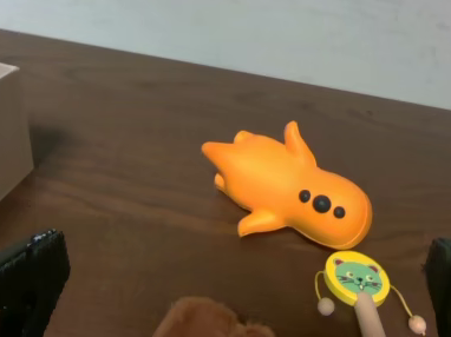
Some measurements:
**Which way is the orange toy at pixel <295, 196>, left or right of the gripper jaws?**
right

**How much further along its pointing direction must the tool tip go to reach the level of the orange toy at pixel <295, 196>? Measure in centimeters.**
18.0

